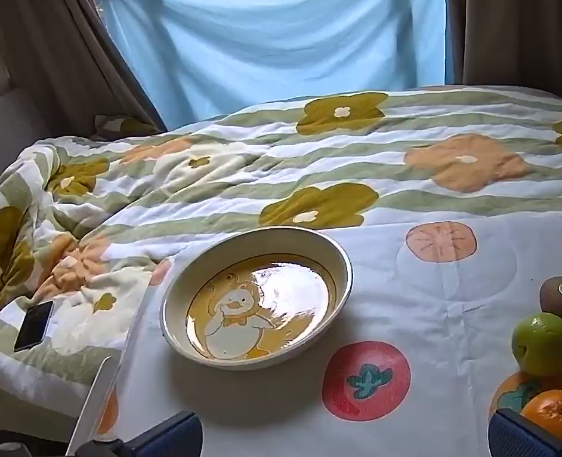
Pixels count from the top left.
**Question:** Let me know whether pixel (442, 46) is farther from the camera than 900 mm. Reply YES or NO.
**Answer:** YES

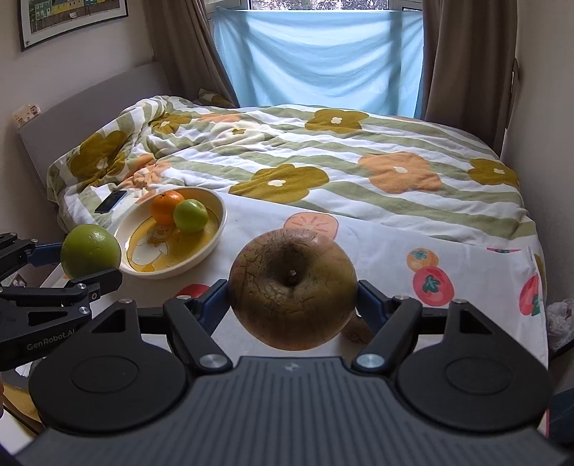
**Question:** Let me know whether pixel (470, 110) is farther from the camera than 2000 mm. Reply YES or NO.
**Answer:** NO

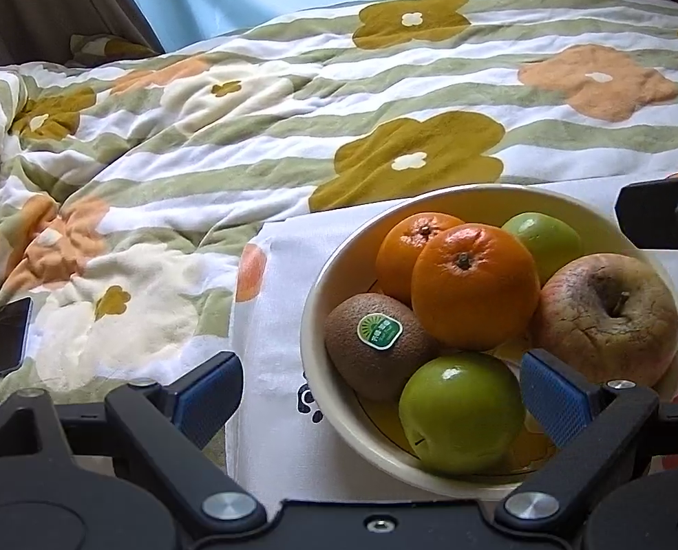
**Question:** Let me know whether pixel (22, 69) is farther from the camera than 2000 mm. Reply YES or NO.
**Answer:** NO

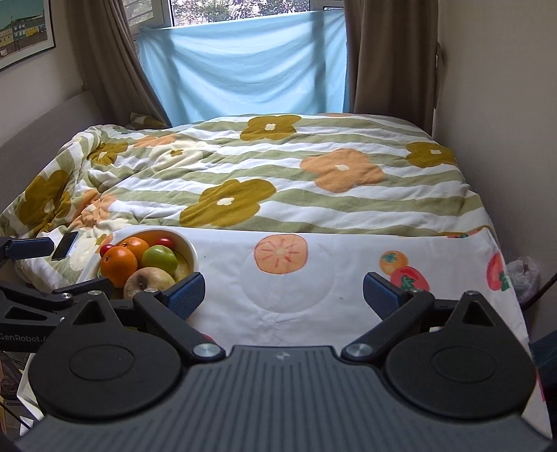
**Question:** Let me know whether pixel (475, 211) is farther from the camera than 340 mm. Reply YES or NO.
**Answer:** YES

